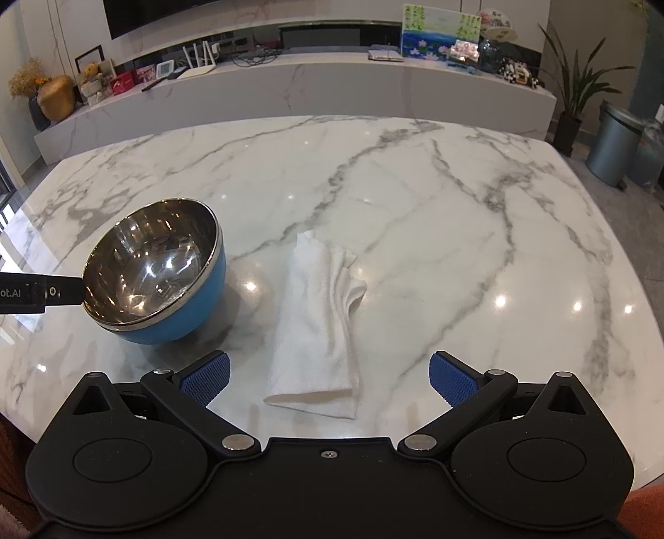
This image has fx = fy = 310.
Which is the more distant of the spot at x=414, y=120 and the spot at x=172, y=85?
[1] the spot at x=414, y=120 [2] the spot at x=172, y=85
[2]
depth of the spot at x=376, y=233
[1] 153 mm [2] 1179 mm [3] 596 mm [4] 302 mm
[4]
Determine whether the spot at x=541, y=153 is positioned farther from the camera than the spot at x=71, y=352.
[1] Yes [2] No
[1]
